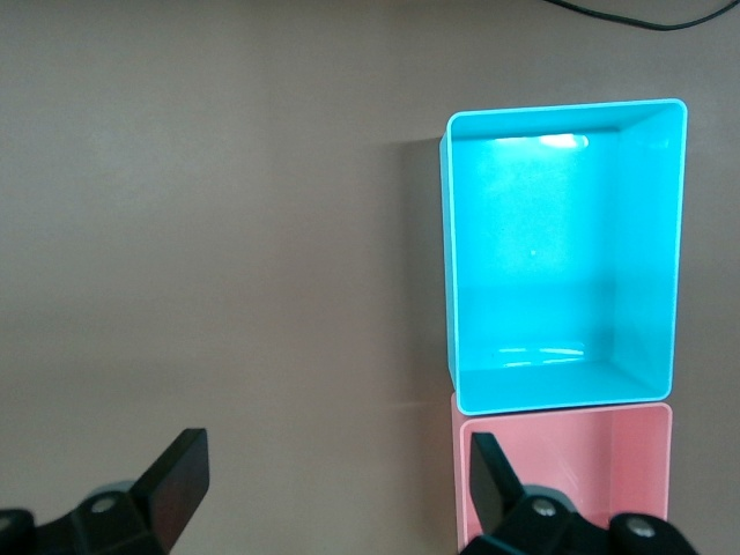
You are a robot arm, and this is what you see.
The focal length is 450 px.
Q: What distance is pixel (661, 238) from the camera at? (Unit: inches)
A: About 18.9 inches
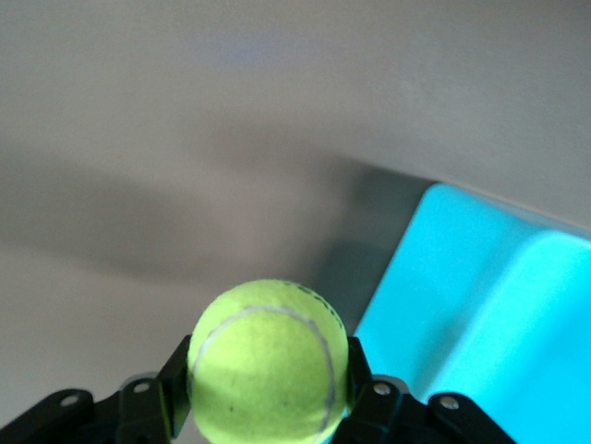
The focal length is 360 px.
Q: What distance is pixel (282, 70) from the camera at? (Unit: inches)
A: About 7.5 inches
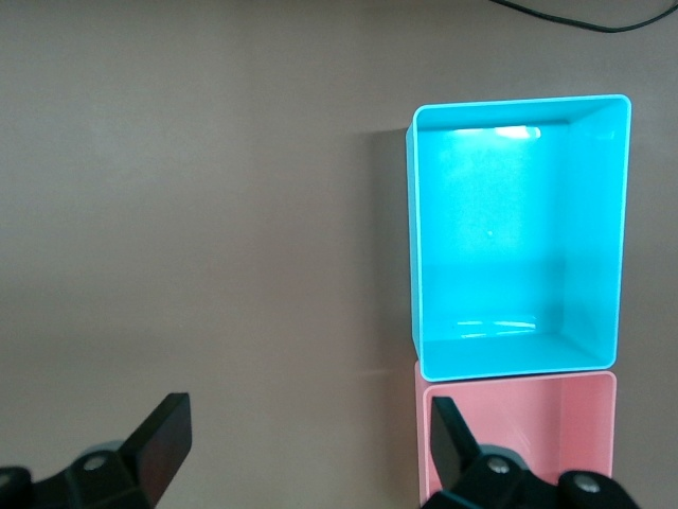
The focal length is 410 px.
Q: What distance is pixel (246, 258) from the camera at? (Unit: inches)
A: About 22.0 inches
